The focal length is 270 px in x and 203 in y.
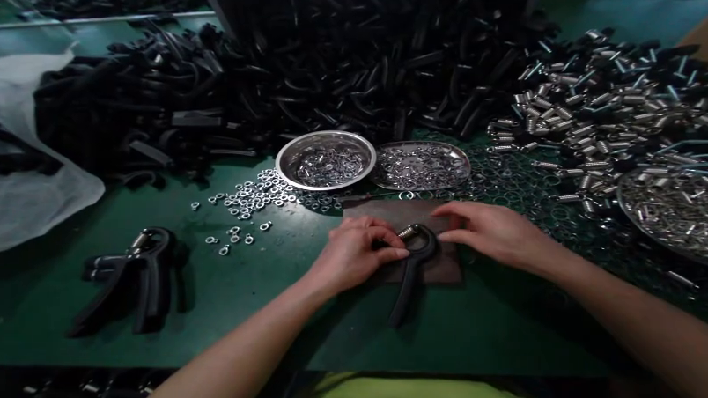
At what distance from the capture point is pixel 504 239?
10.39 inches

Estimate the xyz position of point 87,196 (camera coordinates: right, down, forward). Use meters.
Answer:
(-0.464, -0.009, 0.488)

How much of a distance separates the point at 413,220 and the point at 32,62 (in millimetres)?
733

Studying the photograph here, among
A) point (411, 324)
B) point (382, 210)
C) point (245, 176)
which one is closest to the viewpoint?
point (411, 324)

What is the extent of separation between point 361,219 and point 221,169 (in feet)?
1.064

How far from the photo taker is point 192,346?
0.347 meters

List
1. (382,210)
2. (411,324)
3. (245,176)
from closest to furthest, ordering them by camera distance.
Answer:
(411,324), (382,210), (245,176)

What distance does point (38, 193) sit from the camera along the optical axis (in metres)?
0.511

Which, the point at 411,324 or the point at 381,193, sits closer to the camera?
the point at 411,324

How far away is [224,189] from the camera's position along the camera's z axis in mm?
488

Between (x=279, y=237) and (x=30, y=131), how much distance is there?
505 mm

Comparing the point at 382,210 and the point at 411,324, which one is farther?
the point at 382,210

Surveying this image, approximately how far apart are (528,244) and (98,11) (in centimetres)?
180.2

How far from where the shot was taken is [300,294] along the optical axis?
0.269 m

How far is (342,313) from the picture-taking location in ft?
1.125

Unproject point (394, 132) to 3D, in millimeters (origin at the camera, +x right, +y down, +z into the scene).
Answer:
(76, -167, 496)

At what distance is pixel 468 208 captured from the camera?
29.9 cm

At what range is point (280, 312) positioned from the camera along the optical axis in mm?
262

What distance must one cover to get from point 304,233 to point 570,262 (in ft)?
1.029

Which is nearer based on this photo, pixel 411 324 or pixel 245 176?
pixel 411 324

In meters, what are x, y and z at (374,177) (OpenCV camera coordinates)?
(0.035, -0.049, 0.458)

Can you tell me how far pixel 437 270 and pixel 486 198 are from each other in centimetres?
16.9

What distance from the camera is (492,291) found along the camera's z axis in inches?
13.65
